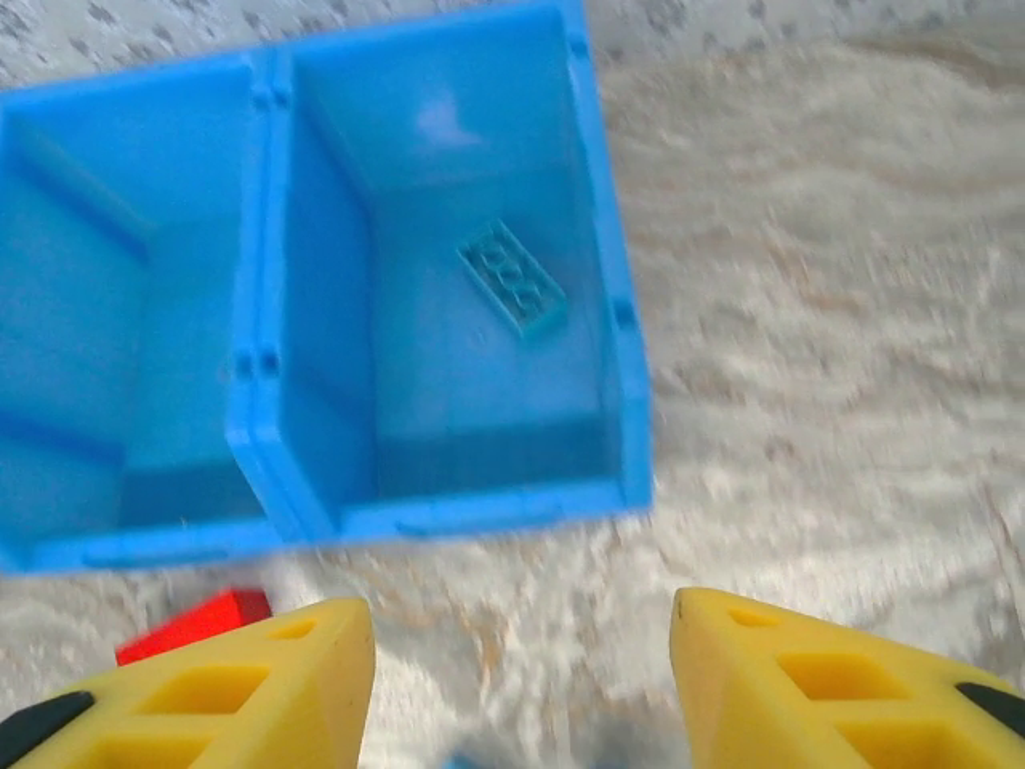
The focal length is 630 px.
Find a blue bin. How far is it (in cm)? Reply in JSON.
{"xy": [257, 401], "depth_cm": 24.4}
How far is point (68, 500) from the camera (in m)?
0.32
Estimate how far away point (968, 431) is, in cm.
31.6
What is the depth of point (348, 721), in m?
0.08
